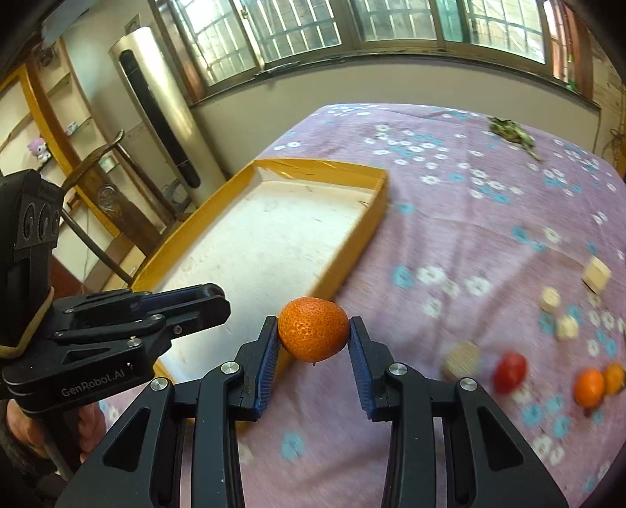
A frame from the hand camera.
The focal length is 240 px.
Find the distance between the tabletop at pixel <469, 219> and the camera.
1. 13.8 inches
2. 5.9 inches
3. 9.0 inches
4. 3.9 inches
3
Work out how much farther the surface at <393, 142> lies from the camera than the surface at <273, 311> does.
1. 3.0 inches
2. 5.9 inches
2
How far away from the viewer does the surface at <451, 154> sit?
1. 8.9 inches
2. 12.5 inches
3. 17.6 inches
2
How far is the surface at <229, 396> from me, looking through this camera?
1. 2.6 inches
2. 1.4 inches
1
